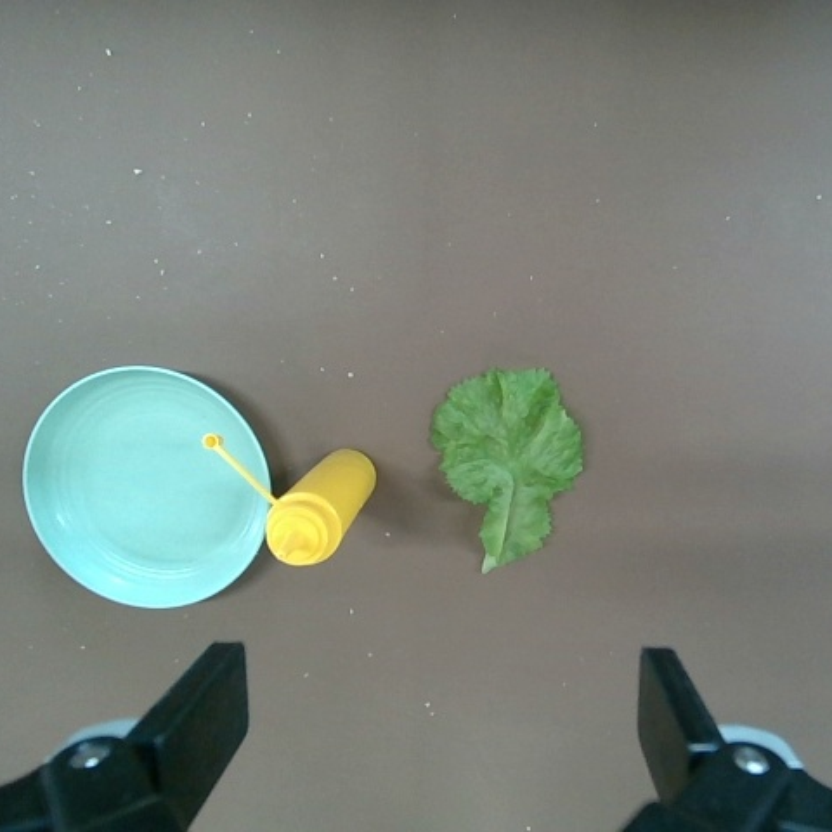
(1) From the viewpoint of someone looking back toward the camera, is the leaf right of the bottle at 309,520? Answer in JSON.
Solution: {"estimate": "no"}
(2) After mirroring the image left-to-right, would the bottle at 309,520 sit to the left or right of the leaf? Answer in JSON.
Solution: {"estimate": "right"}
